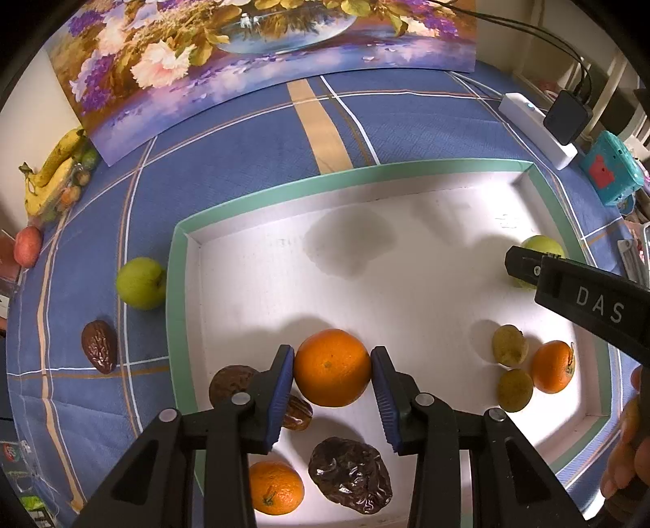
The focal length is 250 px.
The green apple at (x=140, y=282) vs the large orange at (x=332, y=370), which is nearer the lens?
the large orange

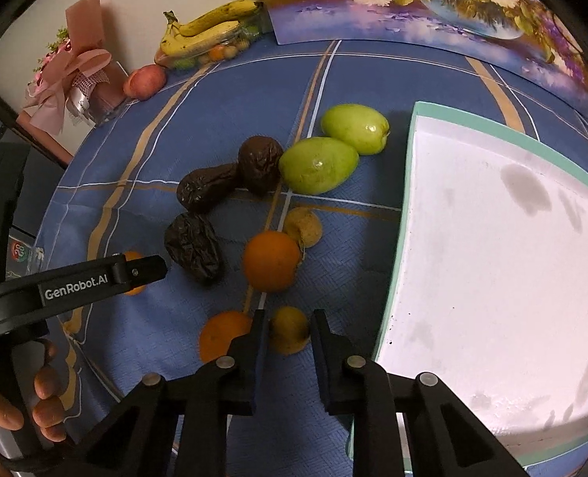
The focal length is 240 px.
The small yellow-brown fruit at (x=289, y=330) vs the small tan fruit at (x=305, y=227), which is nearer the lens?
the small yellow-brown fruit

